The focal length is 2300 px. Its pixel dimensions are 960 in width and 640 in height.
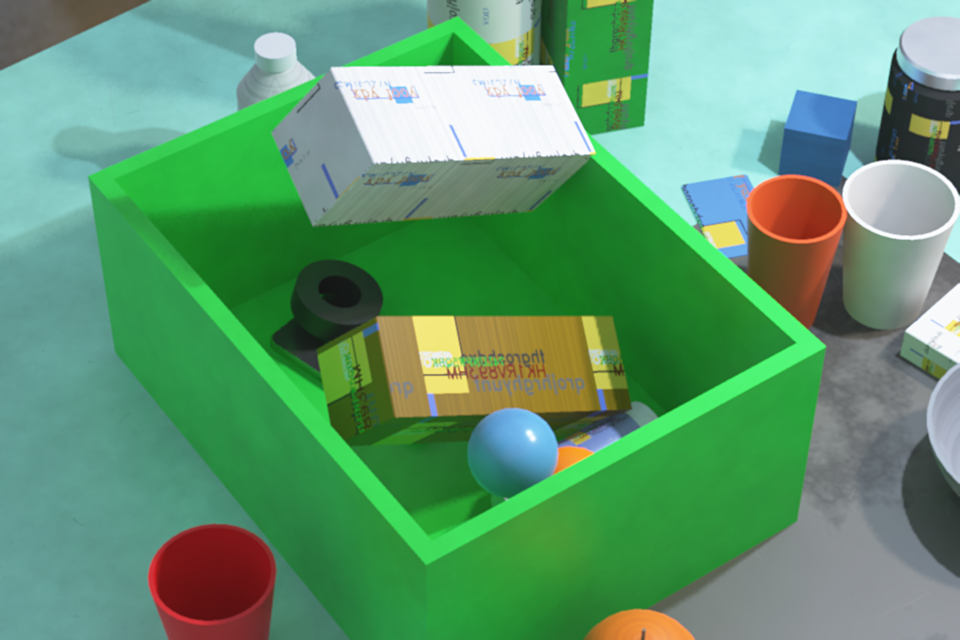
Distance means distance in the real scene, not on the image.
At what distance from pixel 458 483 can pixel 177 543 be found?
0.745 ft

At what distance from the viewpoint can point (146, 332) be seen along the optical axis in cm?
157.1

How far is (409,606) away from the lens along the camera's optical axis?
1.359 m

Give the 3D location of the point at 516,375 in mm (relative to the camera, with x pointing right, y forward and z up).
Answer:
(24, 1490, -36)

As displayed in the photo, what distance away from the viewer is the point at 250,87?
169.2 centimetres

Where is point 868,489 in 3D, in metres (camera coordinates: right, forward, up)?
(0.265, 1.571, -0.116)

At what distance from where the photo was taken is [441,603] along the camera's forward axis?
1.342m

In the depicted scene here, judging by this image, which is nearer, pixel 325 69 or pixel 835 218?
pixel 835 218

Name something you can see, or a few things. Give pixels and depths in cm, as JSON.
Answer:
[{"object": "box", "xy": [430, 142], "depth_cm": 145.6}, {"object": "cup", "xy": [890, 262], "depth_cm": 161.7}]

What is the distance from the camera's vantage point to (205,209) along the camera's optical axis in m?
1.603

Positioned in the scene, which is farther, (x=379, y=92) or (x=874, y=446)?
(x=874, y=446)

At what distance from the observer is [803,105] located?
1.778 meters

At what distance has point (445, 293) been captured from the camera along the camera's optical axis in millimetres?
1696

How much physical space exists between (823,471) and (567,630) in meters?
0.240

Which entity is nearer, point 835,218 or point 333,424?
point 333,424

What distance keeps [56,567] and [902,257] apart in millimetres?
618

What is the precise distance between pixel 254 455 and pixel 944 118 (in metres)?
0.588

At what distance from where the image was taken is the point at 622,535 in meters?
1.420
